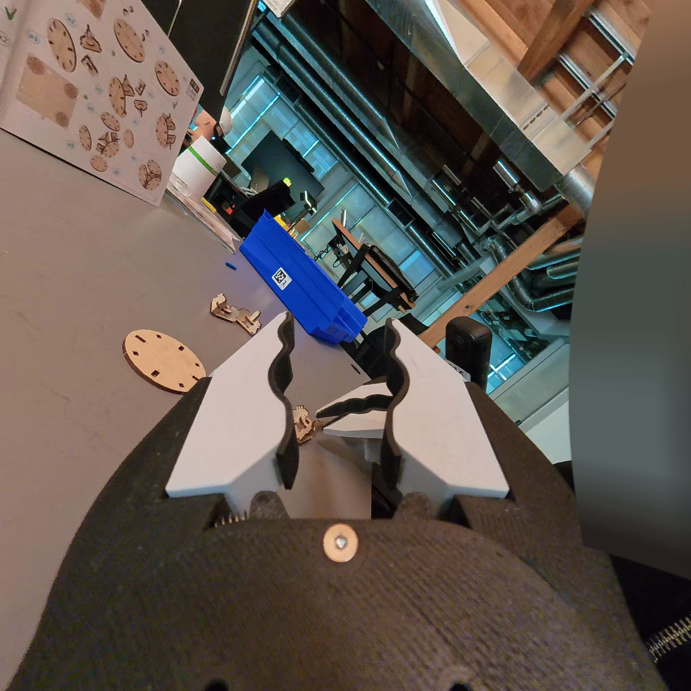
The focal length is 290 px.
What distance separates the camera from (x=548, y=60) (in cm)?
239.4

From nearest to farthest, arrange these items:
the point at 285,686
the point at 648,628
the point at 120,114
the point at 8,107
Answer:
1. the point at 285,686
2. the point at 648,628
3. the point at 8,107
4. the point at 120,114

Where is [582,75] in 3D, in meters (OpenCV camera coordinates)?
(1.953, -2.220, 2.386)

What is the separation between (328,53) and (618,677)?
6048mm

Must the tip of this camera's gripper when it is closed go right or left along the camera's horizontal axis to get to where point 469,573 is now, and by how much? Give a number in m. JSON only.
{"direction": "right", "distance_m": 0.020}

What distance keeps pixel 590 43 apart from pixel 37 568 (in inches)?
150.59

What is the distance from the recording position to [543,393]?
127.98 inches

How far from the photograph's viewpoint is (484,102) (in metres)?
2.310

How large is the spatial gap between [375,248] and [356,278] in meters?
0.232

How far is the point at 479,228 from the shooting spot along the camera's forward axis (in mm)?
4225

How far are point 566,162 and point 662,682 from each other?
311.1 centimetres

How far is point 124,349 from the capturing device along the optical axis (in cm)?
16.5

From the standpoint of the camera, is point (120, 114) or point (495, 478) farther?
point (120, 114)

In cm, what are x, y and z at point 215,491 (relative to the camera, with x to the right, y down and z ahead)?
(-2.8, 3.1, 6.2)

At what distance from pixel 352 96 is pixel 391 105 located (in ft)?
1.978

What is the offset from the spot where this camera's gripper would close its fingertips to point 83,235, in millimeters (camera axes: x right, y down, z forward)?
(-196, -67, 64)

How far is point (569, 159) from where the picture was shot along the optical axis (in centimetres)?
223.1

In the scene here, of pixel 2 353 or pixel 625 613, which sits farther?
pixel 2 353

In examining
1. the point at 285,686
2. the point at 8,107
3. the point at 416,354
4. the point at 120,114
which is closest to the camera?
the point at 285,686

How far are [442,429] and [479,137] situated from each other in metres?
4.552

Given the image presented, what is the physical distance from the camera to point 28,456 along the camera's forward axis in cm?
9.9

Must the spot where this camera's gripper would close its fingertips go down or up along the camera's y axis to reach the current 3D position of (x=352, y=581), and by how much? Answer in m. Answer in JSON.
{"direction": "down", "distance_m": 0.052}

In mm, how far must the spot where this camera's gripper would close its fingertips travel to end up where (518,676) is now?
130

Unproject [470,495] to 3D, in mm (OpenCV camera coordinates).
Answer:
(27, 32, 62)

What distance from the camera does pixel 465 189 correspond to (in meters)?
4.187

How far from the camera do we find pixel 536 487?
6.3 centimetres
